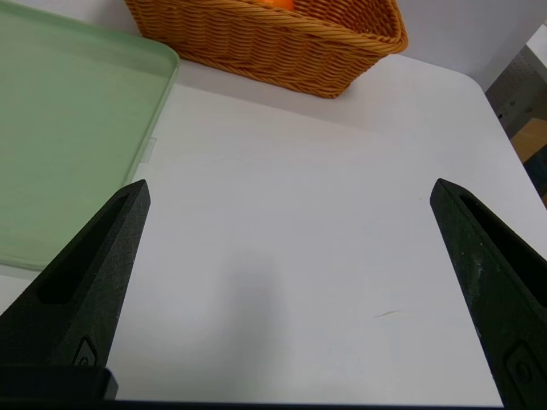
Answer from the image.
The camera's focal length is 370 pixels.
* **d(the spot at pixel x=458, y=156, the tray located at x=32, y=142) (centimetres):** 41.2
* **camera-to-spot at pixel x=330, y=394 distance (centimetres):** 21.9
* **camera depth of the tray located at x=32, y=142 (centimetres):** 27.1
* **the spot at pixel x=469, y=278 distance to camera (centimetres):** 9.9
